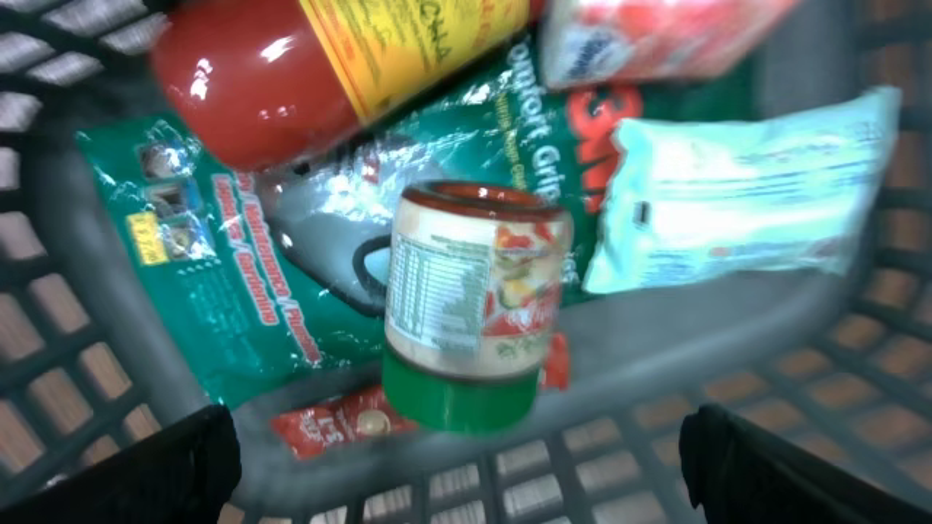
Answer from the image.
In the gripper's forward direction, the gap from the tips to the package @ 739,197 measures 109 millimeters.
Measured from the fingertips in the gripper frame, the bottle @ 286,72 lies 56 millimeters to the left, 61 millimeters up and 88 millimeters forward.
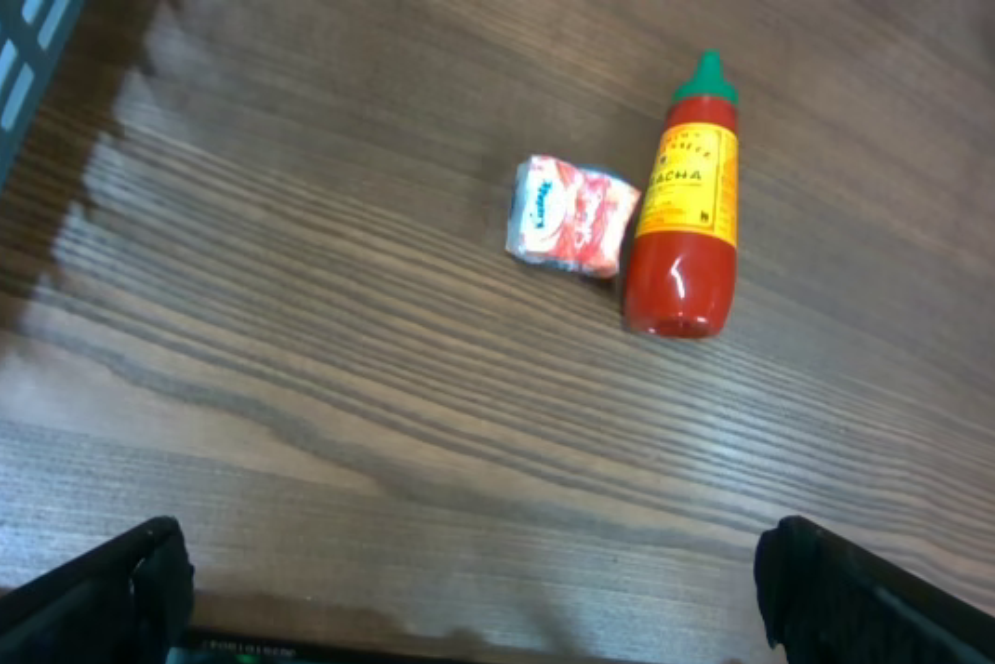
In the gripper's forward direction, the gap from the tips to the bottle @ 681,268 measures 246 millimeters.
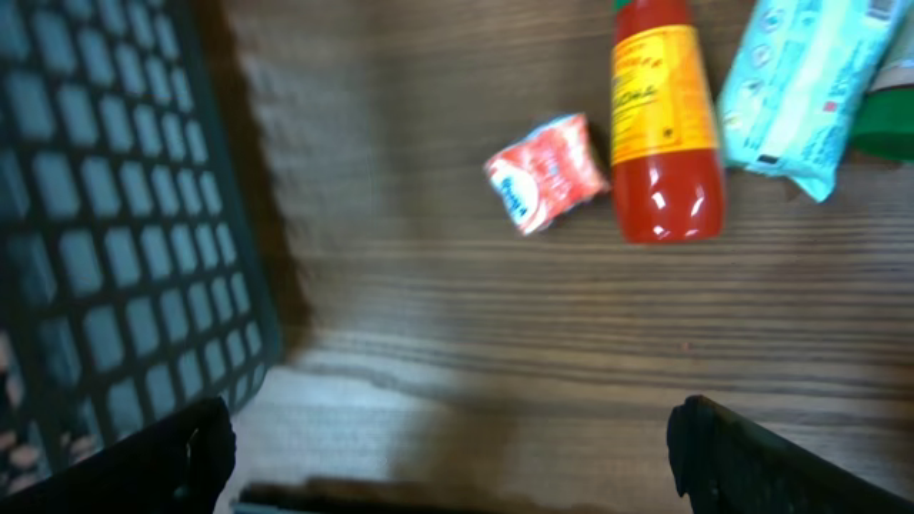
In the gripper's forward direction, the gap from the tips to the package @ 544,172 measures 220 millimeters.
